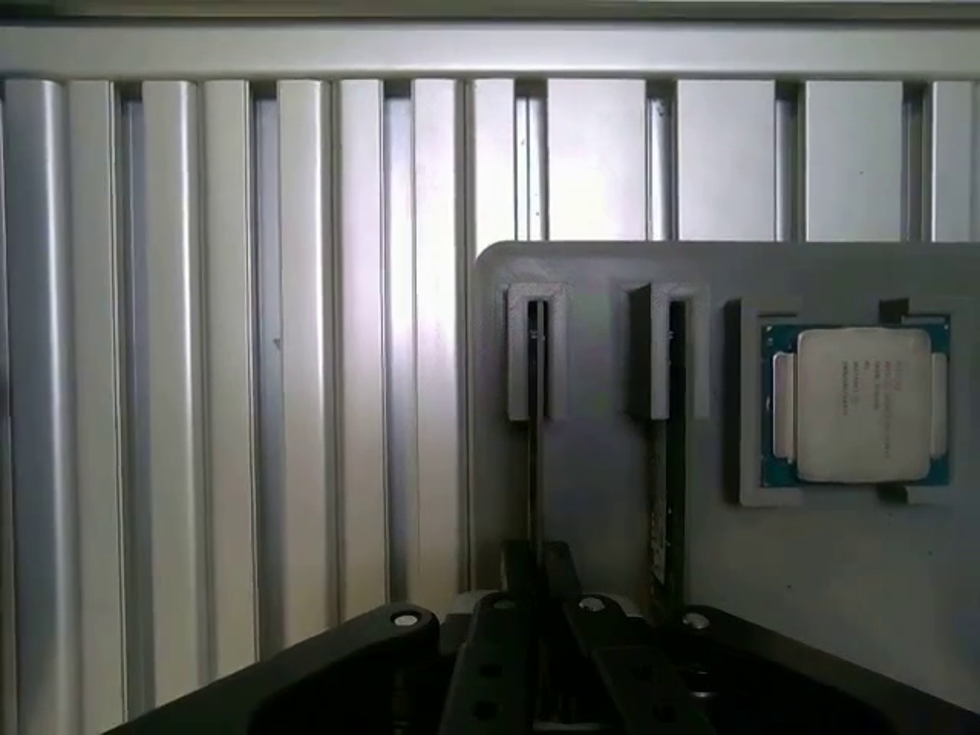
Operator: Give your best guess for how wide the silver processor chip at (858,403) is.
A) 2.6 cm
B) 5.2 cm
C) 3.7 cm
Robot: C
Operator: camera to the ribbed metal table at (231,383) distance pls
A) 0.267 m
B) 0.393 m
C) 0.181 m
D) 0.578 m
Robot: C
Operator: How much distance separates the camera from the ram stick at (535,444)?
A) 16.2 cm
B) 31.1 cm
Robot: A
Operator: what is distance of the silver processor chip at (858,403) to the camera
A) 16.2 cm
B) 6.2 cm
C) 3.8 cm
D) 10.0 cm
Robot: A
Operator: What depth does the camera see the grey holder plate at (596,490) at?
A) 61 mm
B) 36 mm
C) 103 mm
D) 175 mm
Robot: D
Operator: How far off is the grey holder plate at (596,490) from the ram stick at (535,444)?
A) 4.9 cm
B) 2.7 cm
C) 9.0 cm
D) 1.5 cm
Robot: B
